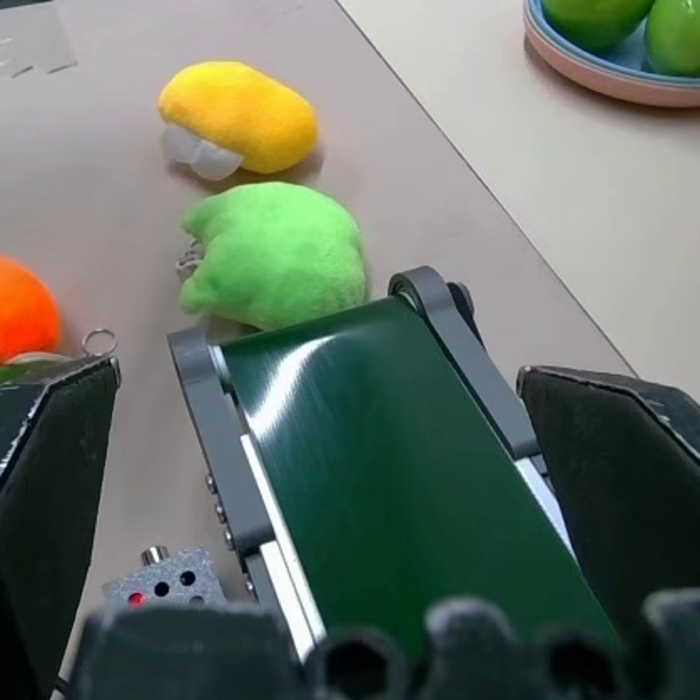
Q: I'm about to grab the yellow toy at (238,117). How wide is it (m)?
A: My estimate is 0.062 m.
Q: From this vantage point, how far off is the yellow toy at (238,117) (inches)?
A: 15.0 in.
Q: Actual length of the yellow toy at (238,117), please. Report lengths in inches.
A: Somewhere around 3.5 in.
